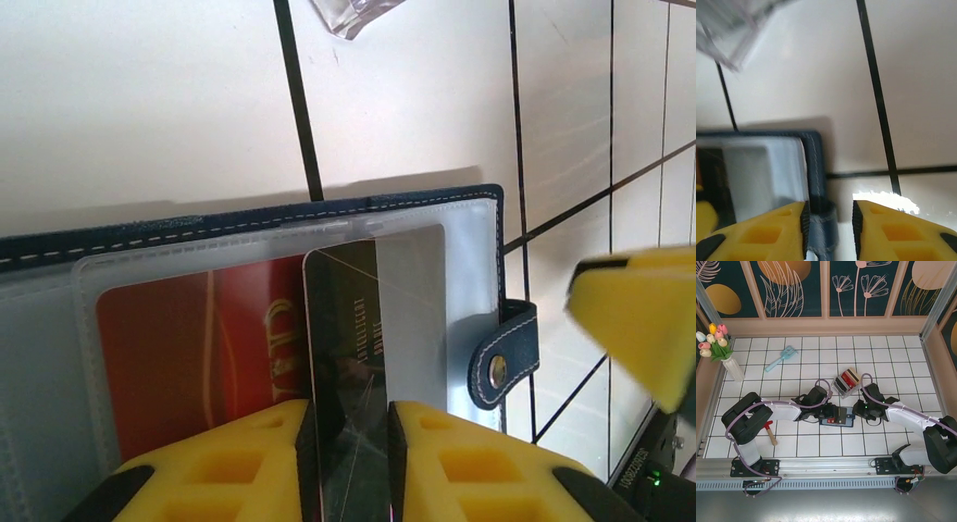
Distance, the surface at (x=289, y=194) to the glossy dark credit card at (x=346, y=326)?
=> 3.3 cm
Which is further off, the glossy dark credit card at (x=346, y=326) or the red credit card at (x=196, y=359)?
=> The glossy dark credit card
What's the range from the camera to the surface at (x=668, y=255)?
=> 13.9 cm
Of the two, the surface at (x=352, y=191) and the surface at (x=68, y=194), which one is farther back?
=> The surface at (x=352, y=191)
